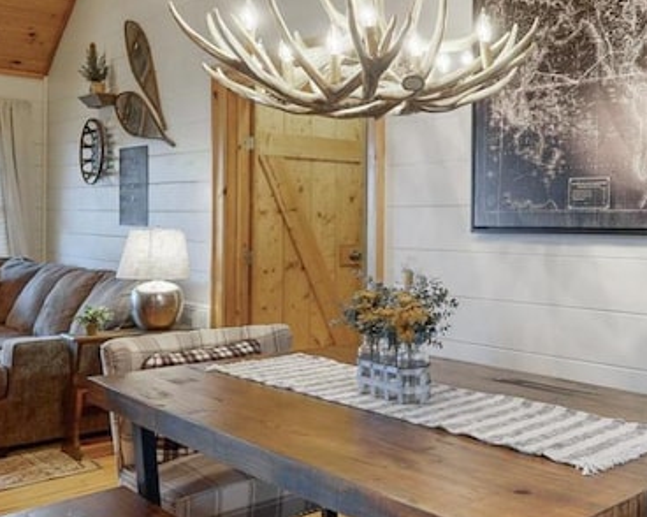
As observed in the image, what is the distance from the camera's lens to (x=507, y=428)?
1757 mm

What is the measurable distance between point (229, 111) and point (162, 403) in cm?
249

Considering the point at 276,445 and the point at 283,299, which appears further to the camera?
the point at 283,299

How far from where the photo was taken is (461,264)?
10.0ft

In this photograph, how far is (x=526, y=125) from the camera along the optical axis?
107 inches

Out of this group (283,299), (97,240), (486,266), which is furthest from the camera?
(97,240)

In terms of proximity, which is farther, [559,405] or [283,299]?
[283,299]

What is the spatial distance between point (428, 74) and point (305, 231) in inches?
105

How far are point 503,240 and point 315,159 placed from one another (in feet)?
6.61

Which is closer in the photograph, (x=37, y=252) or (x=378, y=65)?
(x=378, y=65)

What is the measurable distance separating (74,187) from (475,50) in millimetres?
4164

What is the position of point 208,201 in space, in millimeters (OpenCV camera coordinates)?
(-668, -339, 4413)

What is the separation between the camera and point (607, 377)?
8.26 feet

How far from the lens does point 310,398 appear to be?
2095 mm

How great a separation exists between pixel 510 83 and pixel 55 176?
4.77 m

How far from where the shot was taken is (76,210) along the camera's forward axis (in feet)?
20.0

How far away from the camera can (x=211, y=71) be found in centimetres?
225

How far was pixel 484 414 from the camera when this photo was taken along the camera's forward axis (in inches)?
74.2

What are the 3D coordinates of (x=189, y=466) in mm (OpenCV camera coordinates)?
(-432, 672, 2511)

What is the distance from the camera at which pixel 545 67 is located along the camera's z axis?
263 centimetres

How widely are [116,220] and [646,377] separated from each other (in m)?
4.01

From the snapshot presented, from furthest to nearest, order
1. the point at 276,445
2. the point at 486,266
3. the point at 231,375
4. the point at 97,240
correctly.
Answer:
the point at 97,240 > the point at 486,266 > the point at 231,375 > the point at 276,445

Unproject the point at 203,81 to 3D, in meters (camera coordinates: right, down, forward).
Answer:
(-0.71, -1.05, 4.44)
